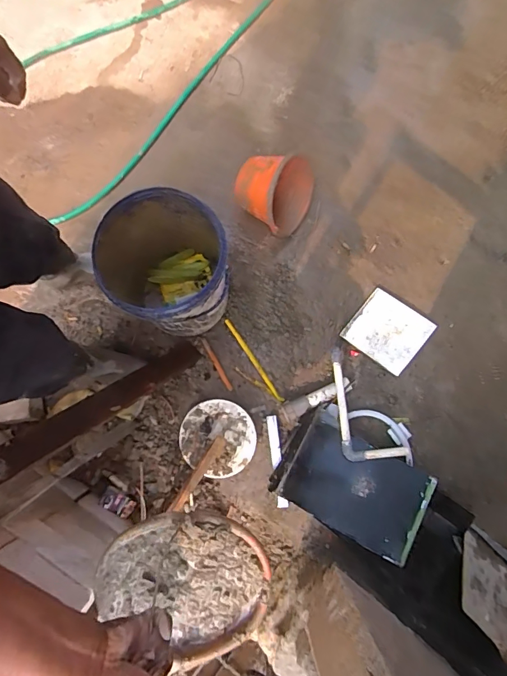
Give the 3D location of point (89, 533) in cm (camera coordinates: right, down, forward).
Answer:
(-42.7, 50.8, 109.4)

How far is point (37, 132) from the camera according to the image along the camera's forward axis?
4.725 feet

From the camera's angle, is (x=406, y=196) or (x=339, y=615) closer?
(x=339, y=615)

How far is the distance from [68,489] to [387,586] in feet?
3.09

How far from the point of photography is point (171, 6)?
1.53 meters

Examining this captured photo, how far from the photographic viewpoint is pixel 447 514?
3.637 ft

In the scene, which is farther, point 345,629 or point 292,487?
point 292,487

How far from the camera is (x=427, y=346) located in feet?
4.31

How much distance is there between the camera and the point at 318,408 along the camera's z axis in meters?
1.28

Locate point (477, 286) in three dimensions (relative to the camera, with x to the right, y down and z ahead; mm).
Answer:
(720, -165, 1353)

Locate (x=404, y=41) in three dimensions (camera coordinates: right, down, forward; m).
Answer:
(0.549, -1.078, 1.528)

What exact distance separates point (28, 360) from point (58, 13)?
1.52 m

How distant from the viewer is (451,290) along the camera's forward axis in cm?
136.5

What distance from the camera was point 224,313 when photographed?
1345mm

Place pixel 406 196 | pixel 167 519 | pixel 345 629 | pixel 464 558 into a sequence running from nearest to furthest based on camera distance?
pixel 167 519 < pixel 345 629 < pixel 464 558 < pixel 406 196

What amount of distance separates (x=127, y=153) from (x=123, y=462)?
103.3cm

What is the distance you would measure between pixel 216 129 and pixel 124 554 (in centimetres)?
132.2

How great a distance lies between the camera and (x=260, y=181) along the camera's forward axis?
1.25 meters

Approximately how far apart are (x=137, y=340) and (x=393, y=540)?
93.4 centimetres

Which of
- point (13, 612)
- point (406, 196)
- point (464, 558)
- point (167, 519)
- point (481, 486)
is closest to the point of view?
point (13, 612)

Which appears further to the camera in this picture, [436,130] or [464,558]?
[436,130]

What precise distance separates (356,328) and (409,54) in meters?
1.05

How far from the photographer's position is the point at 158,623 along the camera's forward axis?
482 millimetres
